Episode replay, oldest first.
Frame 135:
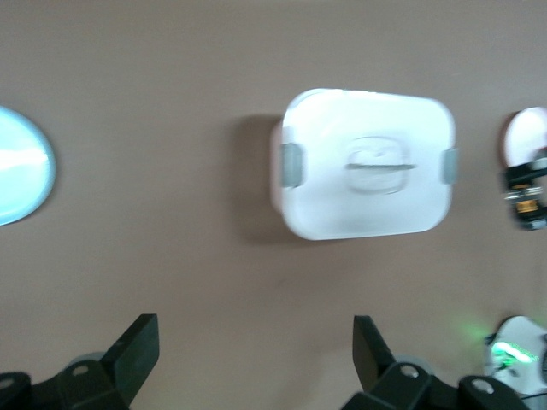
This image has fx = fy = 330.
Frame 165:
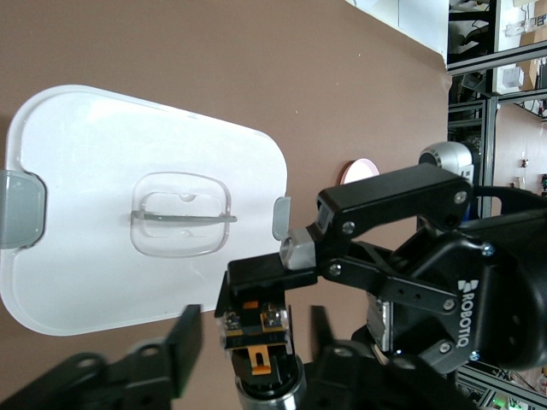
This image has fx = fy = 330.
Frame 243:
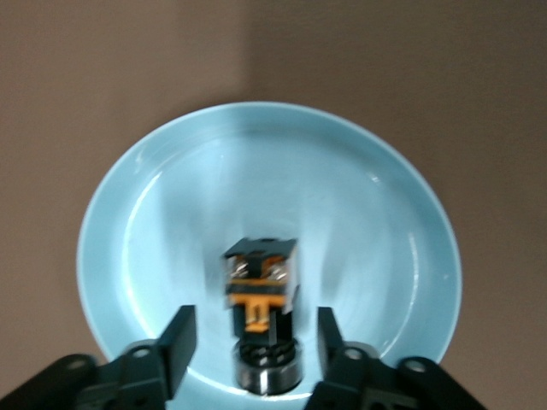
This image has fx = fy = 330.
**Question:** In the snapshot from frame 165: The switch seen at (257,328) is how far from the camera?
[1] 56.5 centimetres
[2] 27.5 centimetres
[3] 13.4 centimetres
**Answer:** [3] 13.4 centimetres

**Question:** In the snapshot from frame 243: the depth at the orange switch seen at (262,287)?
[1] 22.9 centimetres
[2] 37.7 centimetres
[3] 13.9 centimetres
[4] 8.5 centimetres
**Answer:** [3] 13.9 centimetres

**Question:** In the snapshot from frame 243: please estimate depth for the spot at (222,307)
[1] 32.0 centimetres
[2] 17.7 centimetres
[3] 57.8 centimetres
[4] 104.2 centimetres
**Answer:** [2] 17.7 centimetres

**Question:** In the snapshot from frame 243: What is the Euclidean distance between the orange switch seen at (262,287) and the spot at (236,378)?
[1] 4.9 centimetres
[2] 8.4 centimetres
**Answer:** [1] 4.9 centimetres

